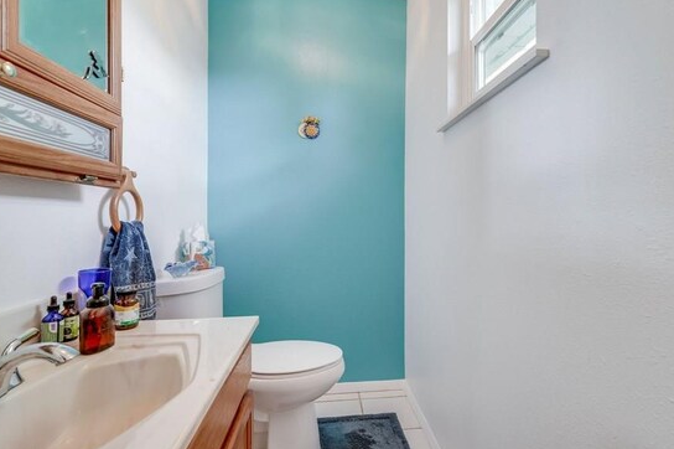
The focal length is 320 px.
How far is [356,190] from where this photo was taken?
2043 millimetres

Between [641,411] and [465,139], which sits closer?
[641,411]

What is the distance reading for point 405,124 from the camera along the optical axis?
2029 mm

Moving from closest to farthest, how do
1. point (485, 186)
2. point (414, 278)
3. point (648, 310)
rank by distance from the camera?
1. point (648, 310)
2. point (485, 186)
3. point (414, 278)

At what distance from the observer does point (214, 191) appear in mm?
2001

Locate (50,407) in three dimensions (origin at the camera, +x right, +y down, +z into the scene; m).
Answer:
(-0.56, 0.36, 0.67)

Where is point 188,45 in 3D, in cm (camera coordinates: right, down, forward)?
(-77, -94, 173)

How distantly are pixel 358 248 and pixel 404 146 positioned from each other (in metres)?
0.72

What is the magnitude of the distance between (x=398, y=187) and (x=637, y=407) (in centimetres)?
166

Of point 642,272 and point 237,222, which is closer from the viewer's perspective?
point 642,272

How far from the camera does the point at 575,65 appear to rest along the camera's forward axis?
2.00 ft

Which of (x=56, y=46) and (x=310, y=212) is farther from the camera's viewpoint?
(x=310, y=212)

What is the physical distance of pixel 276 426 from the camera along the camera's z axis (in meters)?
1.45

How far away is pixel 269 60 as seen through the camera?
2004 millimetres

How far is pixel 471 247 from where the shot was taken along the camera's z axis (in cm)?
110

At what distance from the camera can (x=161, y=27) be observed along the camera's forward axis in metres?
1.47

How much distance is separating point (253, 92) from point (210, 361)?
5.61 feet

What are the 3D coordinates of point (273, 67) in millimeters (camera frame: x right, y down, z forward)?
(-387, -972, 2006)

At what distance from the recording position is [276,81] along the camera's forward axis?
201cm

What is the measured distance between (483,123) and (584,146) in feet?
1.46

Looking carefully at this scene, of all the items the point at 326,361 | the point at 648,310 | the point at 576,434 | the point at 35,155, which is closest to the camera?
the point at 648,310

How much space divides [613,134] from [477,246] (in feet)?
1.89

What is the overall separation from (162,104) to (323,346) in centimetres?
134
